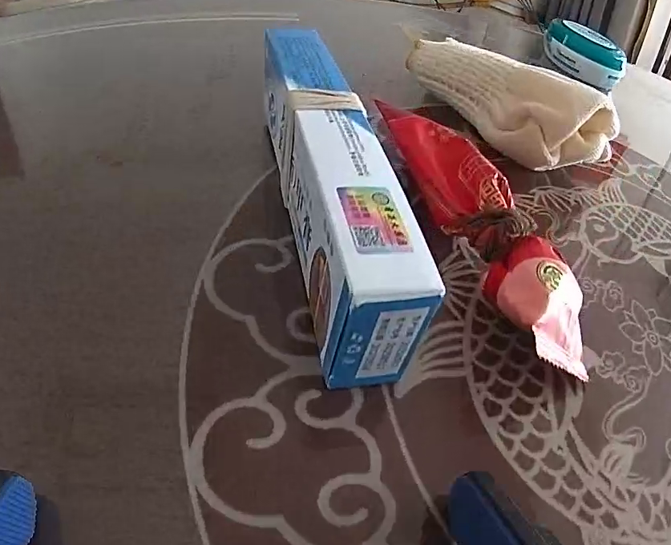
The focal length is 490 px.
Find which of the spot at [173, 119] and the spot at [380, 382] lies farther from the camera.
Answer:
the spot at [173, 119]
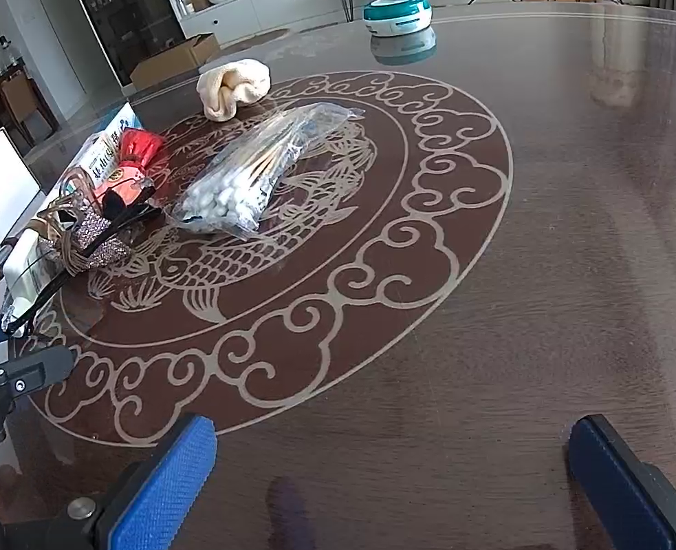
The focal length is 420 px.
Find which of the spot at [139, 7] and the spot at [183, 244] lies farther from the camera.
Answer:
the spot at [139, 7]
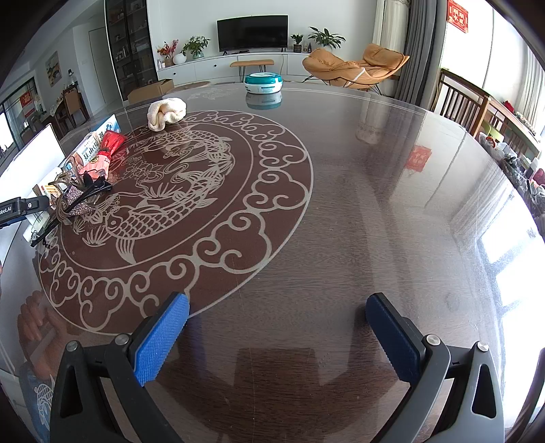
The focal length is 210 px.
Find which of the spot at [390, 89] and the spot at [165, 308] lies farther from the camera.
Answer:
the spot at [390, 89]
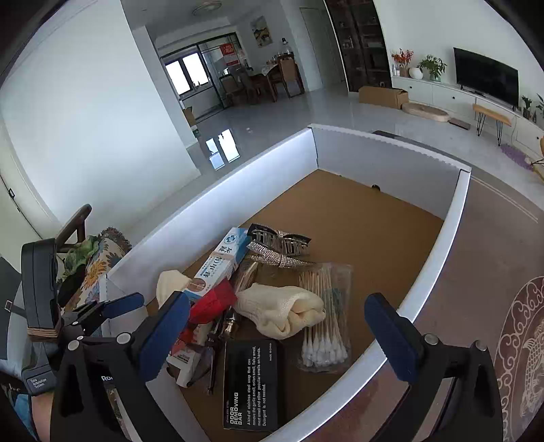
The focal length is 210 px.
Find which of the spot at [207, 70] and the spot at [356, 207] lies farther from the camera.
Answer:
the spot at [207, 70]
